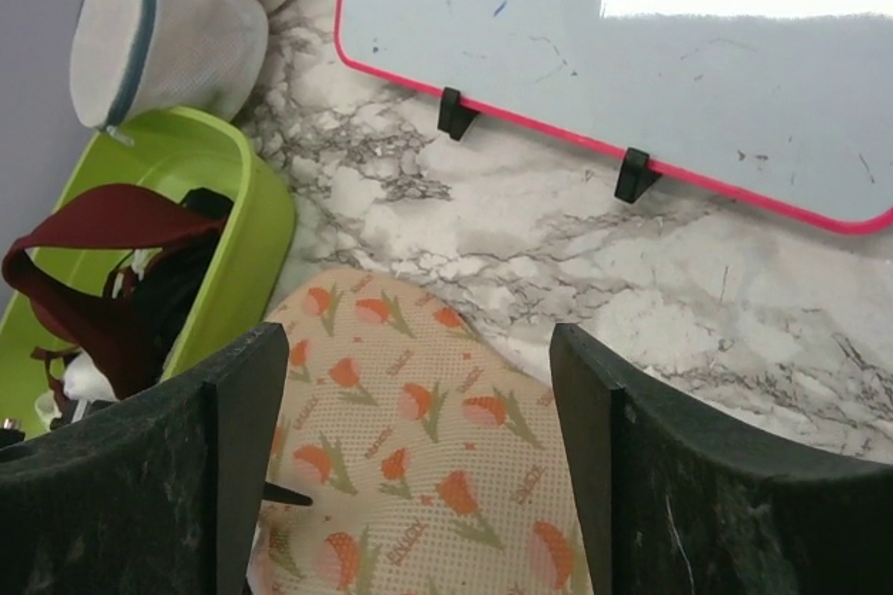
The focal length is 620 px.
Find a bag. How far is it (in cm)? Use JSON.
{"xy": [168, 50], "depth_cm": 51.9}
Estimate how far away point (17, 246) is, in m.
0.431
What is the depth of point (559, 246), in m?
0.397
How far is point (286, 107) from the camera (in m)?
0.592
